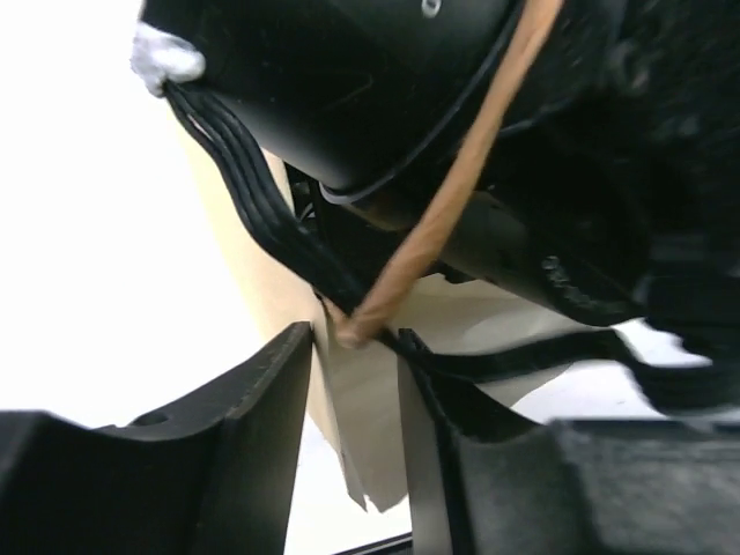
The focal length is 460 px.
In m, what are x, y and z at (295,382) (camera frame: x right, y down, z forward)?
(-0.019, 0.026, 0.120)

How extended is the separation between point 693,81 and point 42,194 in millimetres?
481

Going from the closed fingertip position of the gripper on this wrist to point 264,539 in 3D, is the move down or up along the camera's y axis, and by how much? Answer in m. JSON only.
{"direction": "down", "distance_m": 0.034}

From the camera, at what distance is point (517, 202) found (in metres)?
0.075

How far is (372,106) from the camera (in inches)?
2.68

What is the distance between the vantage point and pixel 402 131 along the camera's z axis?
0.072 metres

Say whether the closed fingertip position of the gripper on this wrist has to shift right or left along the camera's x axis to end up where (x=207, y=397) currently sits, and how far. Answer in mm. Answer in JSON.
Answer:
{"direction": "left", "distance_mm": 25}

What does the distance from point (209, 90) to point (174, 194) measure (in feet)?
1.239

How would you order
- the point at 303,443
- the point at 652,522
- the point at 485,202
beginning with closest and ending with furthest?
1. the point at 652,522
2. the point at 485,202
3. the point at 303,443

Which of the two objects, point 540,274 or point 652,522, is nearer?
point 652,522

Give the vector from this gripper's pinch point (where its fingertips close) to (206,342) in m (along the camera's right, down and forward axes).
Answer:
(-0.134, 0.035, 0.242)

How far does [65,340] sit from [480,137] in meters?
0.419

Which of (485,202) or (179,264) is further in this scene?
(179,264)

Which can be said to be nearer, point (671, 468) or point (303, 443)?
point (671, 468)

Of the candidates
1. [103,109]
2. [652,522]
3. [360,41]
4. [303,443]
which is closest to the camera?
[652,522]

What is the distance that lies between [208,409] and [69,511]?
41mm

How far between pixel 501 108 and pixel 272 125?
3.7 centimetres

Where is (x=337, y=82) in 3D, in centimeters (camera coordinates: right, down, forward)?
(-0.4, -2.9, 6.5)

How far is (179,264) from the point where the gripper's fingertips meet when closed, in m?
0.302

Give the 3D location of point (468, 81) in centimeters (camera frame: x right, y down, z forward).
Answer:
(1.5, -2.9, 6.6)

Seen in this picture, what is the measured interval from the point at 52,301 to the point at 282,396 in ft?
1.236

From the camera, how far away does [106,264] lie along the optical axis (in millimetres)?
395

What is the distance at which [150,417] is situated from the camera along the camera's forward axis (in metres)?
0.073

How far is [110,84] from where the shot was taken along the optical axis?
42.8cm

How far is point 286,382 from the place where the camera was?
0.107m

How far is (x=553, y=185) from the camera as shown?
0.243 feet

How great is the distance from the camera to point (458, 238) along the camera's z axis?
0.338 ft
